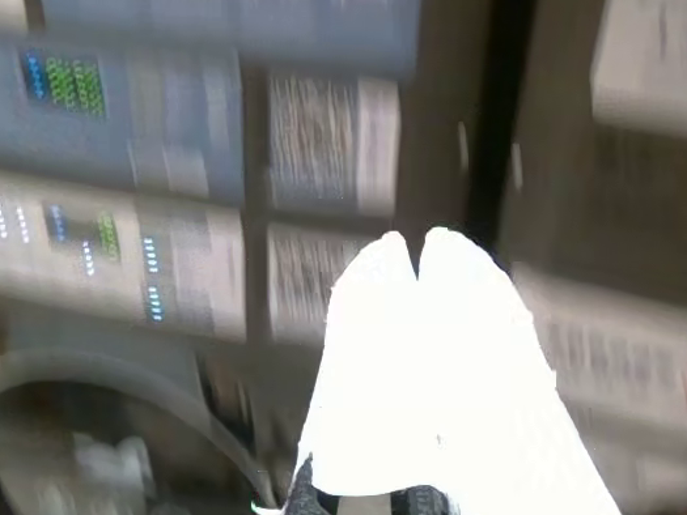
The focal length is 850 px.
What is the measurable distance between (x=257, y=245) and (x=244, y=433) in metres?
0.223

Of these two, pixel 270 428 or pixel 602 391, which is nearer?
pixel 602 391

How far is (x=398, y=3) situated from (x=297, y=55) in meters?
0.082

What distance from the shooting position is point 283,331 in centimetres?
75.4

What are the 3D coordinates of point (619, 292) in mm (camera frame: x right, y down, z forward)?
(200, 26, 622)

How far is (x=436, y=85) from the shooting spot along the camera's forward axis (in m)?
0.616

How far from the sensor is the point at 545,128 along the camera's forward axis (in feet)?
1.957

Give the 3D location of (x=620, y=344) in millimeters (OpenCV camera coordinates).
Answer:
(208, 66, 641)

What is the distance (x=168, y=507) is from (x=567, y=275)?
1.746 feet

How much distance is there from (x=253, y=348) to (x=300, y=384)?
55 millimetres

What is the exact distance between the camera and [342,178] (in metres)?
0.666

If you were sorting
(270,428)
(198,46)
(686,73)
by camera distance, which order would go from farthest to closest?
(270,428)
(198,46)
(686,73)

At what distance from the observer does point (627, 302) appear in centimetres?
62.4

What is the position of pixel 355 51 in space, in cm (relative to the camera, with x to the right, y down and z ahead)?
(0.8, -14.4, 61.0)

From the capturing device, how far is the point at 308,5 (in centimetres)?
60.1

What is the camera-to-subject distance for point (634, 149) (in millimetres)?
569

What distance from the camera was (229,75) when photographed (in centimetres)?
63.9

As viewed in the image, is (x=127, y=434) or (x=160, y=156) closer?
(x=160, y=156)

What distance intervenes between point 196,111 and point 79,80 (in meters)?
0.097

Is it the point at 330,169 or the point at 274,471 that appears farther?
the point at 274,471

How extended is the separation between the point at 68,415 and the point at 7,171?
29.2 centimetres

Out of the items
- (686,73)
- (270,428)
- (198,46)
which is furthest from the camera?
(270,428)

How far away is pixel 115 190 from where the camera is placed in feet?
2.342
